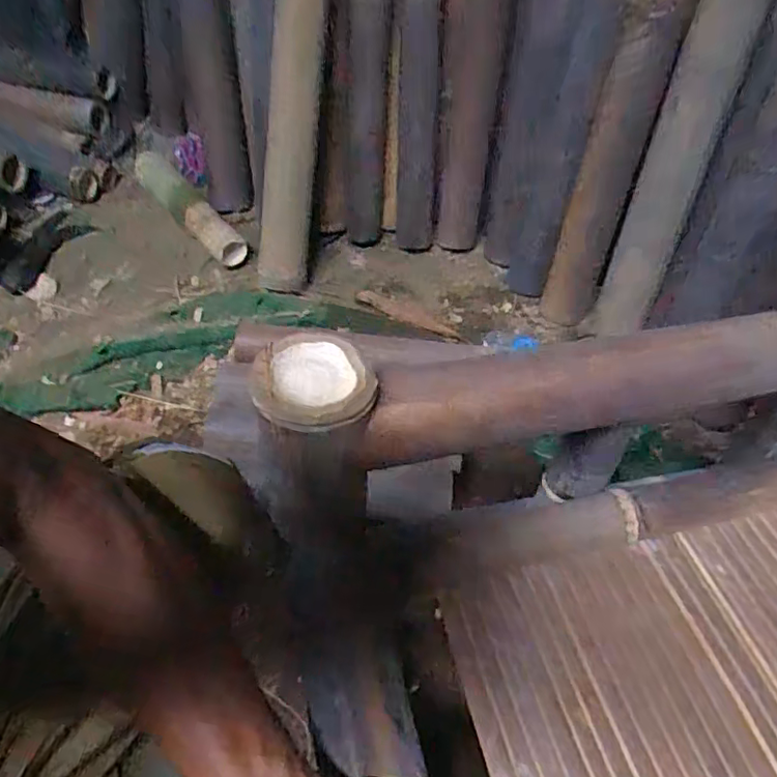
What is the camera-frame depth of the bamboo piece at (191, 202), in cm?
114.1
